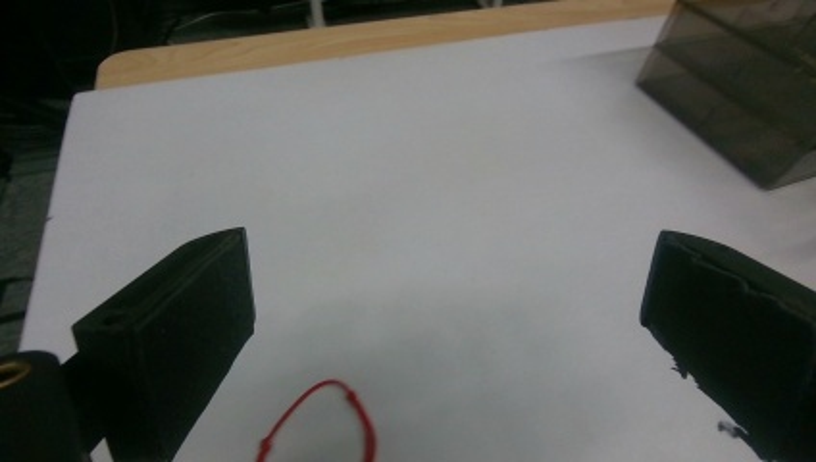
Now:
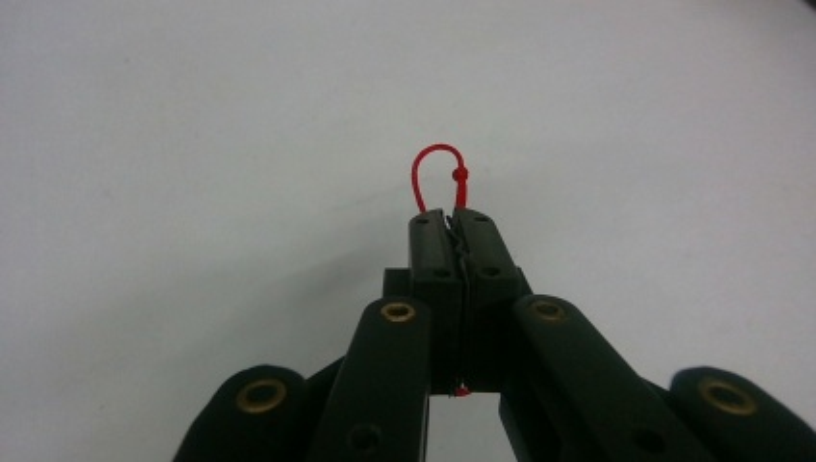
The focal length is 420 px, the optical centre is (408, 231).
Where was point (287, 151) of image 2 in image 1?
[314, 252]
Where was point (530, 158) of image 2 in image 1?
[510, 270]
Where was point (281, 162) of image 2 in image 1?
[309, 261]
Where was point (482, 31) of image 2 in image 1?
[475, 167]
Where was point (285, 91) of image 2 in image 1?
[316, 204]
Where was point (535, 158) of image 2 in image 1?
[515, 271]
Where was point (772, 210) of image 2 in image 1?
hidden
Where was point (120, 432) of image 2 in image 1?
out of view
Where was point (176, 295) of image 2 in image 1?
hidden
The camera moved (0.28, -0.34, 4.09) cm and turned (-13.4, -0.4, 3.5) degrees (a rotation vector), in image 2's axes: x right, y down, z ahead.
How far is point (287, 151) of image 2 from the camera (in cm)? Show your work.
In image 1: (314, 252)
Lens distortion: small
Corrected for the turn = (314, 252) rotated by (13.4, 0.4, -3.5) degrees = (314, 159)
Parallax in x = 314 - 287 = 27 px
Pixels from centre = 314 - 408 = -94 px
Depth = (focal length * move right - pixels from centre * move ahead) / parallax = (420 * 0.28 - (-94) * 4.09) / 27 = (117.6 - (-384.46)) / 27 = 502.06 / 27 = 18.6 cm
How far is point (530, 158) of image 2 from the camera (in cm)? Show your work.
In image 1: (510, 270)
Lens distortion: small
Corrected for the turn = (510, 270) rotated by (13.4, 0.4, -3.5) degrees = (513, 165)
Parallax in x = 513 - 530 = -17 px
Pixels from centre = 513 - 408 = 105 px
Depth = (focal length * move right - pixels from centre * move ahead) / parallax = (420 * 0.28 - 105 * 4.09) / (-17) = (117.6 - 429.45) / (-17) = -311.85 / (-17) = 18.3 cm
